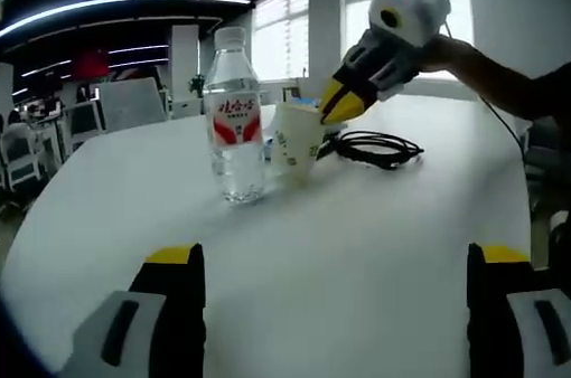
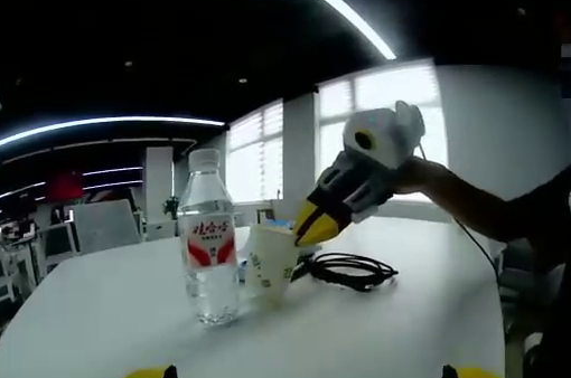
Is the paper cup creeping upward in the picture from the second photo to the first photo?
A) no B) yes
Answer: B
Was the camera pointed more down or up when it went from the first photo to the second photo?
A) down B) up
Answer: B
